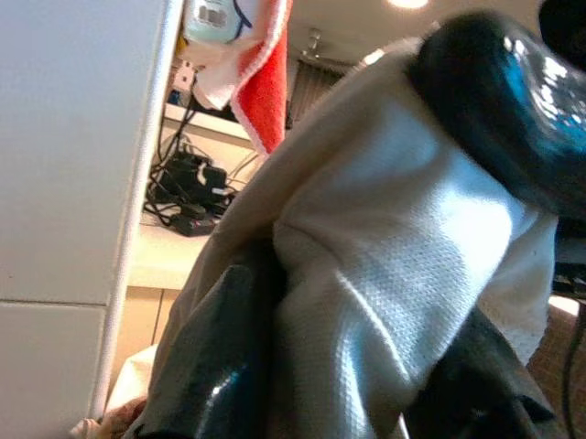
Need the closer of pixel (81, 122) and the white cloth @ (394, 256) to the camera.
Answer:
the white cloth @ (394, 256)
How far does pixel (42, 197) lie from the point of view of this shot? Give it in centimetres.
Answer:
23.3 centimetres
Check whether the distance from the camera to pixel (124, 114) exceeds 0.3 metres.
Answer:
no
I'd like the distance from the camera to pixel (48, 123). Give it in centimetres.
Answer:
22.3 centimetres
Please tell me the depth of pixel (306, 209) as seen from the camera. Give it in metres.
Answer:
0.074 metres
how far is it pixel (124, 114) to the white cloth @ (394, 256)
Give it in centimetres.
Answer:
23.5 centimetres
